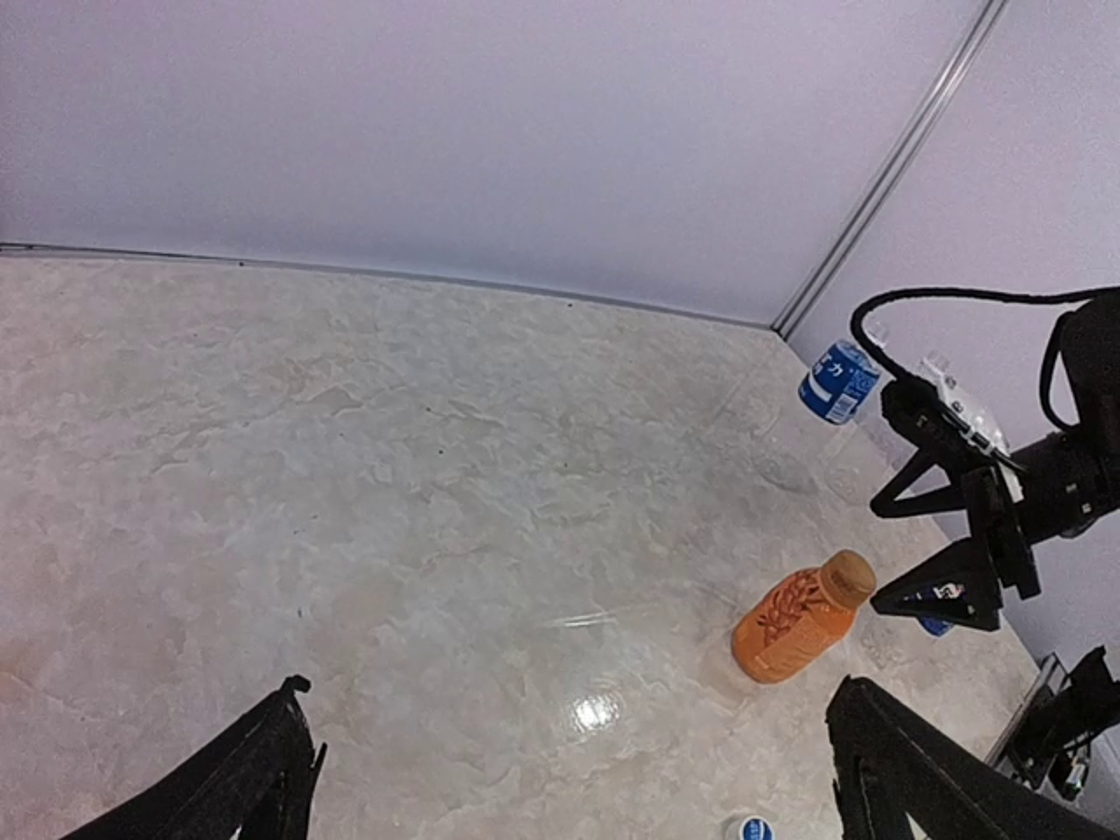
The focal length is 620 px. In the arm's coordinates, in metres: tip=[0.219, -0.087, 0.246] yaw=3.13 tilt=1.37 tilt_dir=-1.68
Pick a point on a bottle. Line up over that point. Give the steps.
Bottle: pixel (807, 613)
Where the gripper would land: below the picture
Error right in the picture ≈ 0.258 m
Error up in the picture ≈ 0.180 m
Picture right, in the arm's axes = (cos(yaw), sin(yaw)) = (cos(3.13), sin(3.13)) = (-1.000, 0.012)
Picture up, in the arm's axes = (-sin(yaw), cos(yaw)) = (-0.012, -1.000)
Move = error right × picture right + error up × picture up = 0.258 × (-1.000, 0.012) + 0.180 × (-0.012, -1.000) = (-0.260, -0.177) m
Goal = tip + move = (0.219, -0.087) + (-0.260, -0.177) = (-0.041, -0.264) m
Length of the move = √((-0.260)² + (-0.177)²) = 0.315 m
Lined up to begin with (within 0.02 m)? 0.315 ≥ 0.02, so no
